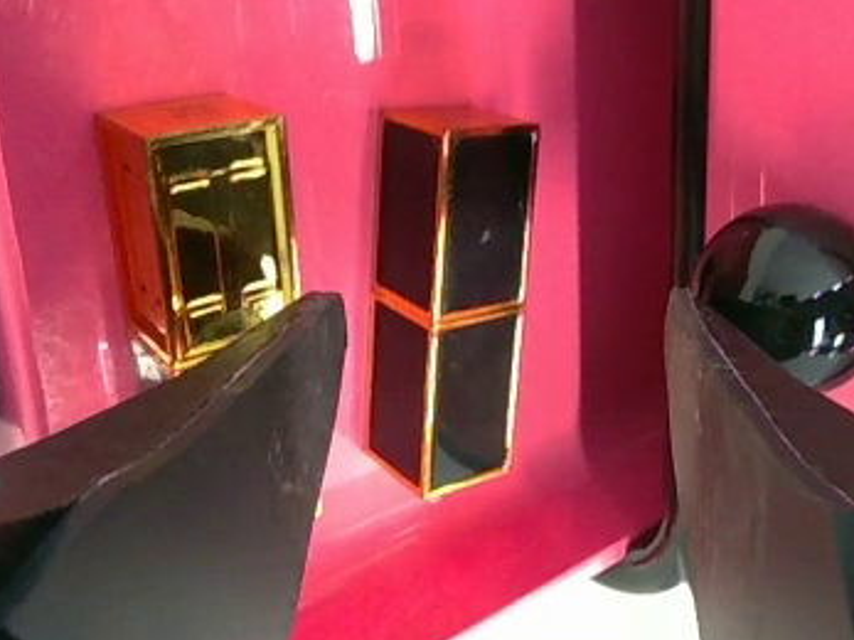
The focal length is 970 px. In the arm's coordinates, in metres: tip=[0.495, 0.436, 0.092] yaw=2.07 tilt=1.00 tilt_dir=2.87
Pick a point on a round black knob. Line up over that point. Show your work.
Round black knob: pixel (783, 272)
Where the gripper would land: (311, 248)
Gap right in the picture ~ 0.027 m
Gap up in the picture ~ 0.008 m (measured parallel to the ground, though from here the point appears below the landing spot)
Picture right, in the arm's axes = (cos(yaw), sin(yaw)) = (cos(2.07), sin(2.07)) = (-0.479, 0.878)
Picture up, in the arm's axes = (-sin(yaw), cos(yaw)) = (-0.878, -0.479)
Move = gap right * picture right + gap up * picture up = 0.027 * (-0.479, 0.878) + 0.008 * (-0.878, -0.479) = (-0.020, 0.020) m
Target = tip + move = (0.495, 0.436) + (-0.020, 0.020) = (0.475, 0.456) m
Distance to move = sqrt((-0.020)**2 + 0.020**2) = 0.028 m
Lined up to begin with (within 0.02 m)? 0.028 >= 0.02, so no
